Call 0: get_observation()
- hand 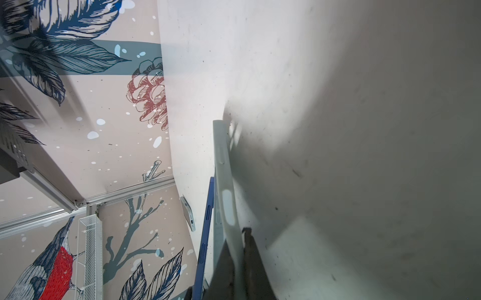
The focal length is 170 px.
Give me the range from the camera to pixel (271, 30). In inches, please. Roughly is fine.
4 inches
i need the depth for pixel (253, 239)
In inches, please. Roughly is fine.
3 inches
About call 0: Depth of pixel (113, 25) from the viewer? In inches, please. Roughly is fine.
15 inches
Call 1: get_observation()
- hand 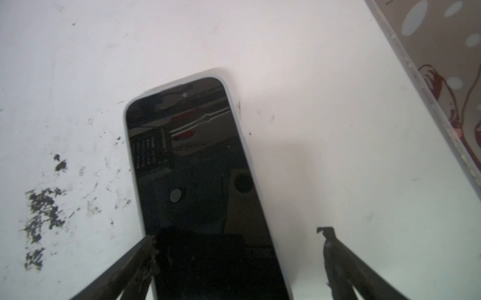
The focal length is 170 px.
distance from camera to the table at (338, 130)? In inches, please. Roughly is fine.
5 inches
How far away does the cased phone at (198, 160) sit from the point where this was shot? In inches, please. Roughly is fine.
4 inches
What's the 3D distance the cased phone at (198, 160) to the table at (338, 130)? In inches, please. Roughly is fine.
4 inches
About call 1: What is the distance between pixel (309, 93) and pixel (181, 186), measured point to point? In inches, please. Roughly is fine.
4 inches
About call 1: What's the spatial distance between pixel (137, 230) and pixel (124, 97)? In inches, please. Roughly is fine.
4 inches
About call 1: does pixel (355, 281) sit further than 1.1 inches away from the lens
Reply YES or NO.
YES
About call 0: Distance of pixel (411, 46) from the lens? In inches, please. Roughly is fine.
2 inches
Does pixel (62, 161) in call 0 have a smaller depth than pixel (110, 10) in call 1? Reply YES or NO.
NO
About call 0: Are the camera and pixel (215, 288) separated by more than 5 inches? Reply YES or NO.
NO
